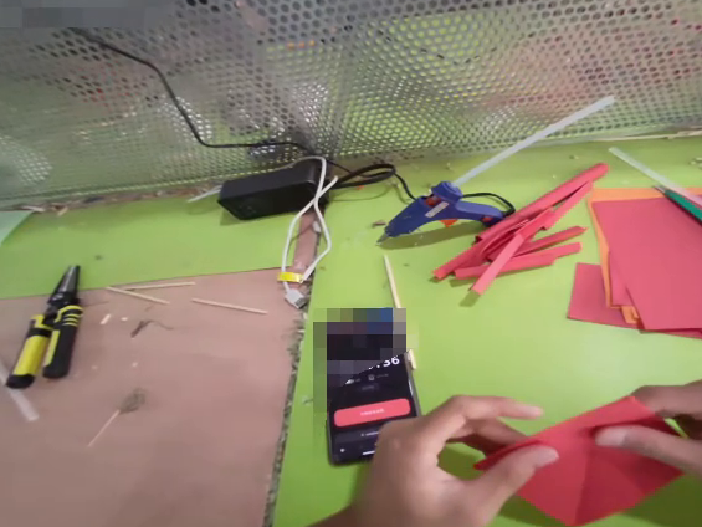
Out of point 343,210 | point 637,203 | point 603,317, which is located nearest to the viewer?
point 603,317

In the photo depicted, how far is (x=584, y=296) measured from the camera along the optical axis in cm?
34.9

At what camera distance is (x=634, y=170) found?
1.434 ft

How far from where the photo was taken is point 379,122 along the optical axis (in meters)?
2.377

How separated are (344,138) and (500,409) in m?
2.677

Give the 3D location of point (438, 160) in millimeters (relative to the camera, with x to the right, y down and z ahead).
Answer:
(122, -188, 534)

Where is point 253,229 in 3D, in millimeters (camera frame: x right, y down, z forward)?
(-127, -60, 568)

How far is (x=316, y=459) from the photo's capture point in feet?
1.073

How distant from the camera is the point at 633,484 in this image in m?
0.215

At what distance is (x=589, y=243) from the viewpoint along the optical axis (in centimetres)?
38.6

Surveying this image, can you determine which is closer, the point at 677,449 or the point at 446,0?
the point at 677,449

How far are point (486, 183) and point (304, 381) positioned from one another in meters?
0.377

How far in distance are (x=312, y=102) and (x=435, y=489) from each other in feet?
8.657

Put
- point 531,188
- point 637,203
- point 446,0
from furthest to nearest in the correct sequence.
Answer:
1. point 446,0
2. point 531,188
3. point 637,203

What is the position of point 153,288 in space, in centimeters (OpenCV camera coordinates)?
(-24.0, 4.1, 54.7)

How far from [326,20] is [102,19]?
106.2 centimetres

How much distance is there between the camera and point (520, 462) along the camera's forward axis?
0.198 metres

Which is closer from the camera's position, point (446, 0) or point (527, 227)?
point (527, 227)

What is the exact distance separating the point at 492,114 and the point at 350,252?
7.055 feet

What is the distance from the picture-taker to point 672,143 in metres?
0.450

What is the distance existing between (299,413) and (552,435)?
22.4 centimetres

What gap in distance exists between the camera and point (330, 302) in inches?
16.87

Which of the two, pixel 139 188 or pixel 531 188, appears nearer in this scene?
pixel 531 188
